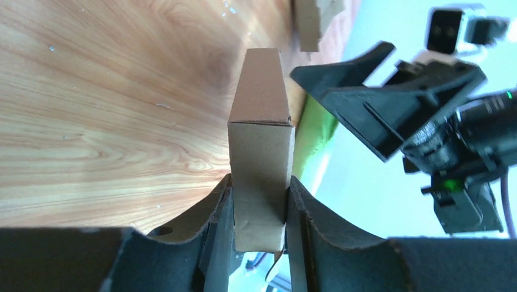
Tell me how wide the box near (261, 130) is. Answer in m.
Around 0.026 metres, I'd say.
